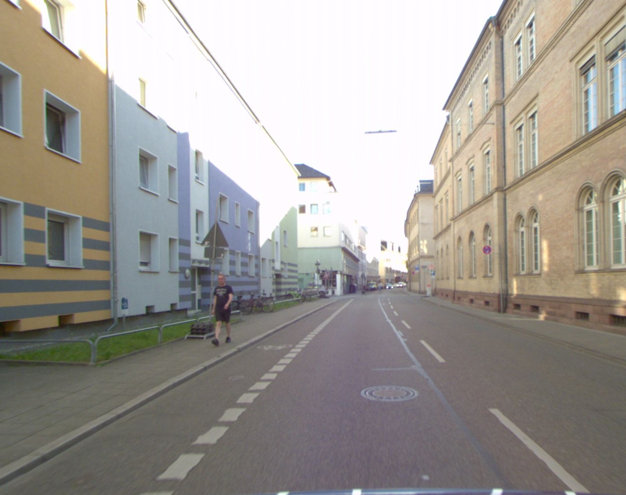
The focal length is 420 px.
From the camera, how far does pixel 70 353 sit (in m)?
9.46

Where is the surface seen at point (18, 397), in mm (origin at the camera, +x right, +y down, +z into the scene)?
(-4160, 2181, 6324)

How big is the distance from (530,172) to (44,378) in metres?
16.9

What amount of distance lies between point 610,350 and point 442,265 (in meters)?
28.7

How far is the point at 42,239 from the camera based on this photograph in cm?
1043

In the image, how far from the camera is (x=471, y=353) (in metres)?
8.75

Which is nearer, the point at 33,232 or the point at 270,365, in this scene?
the point at 270,365

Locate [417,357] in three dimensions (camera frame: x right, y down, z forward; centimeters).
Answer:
(222, 229, 827)

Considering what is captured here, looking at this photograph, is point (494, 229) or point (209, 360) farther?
point (494, 229)

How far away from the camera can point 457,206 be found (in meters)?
27.6

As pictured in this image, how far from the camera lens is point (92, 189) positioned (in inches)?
486

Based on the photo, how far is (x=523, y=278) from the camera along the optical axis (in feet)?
55.9

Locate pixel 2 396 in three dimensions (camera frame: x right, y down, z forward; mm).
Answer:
(-4455, 2193, 6439)

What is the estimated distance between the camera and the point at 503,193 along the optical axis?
1919 cm

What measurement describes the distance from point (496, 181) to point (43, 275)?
1803cm

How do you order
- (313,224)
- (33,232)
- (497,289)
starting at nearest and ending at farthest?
(33,232)
(497,289)
(313,224)

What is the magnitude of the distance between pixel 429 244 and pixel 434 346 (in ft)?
147

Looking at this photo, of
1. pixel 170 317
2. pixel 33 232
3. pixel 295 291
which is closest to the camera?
pixel 33 232

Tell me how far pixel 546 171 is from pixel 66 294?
52.1 ft

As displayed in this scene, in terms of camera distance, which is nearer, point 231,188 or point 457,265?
point 231,188

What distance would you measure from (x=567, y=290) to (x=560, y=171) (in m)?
4.15

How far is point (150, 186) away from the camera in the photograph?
15796 millimetres

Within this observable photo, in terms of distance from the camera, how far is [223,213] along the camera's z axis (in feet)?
74.5
